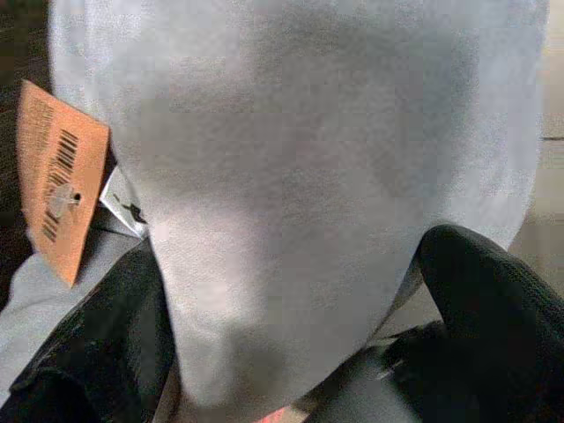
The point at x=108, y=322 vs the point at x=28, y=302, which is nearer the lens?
point at x=108, y=322

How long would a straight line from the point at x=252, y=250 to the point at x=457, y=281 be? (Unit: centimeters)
4.8

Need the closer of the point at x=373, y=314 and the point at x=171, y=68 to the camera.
point at x=171, y=68

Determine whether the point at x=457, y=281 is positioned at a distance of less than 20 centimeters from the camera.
Yes

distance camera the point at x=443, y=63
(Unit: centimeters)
7.6

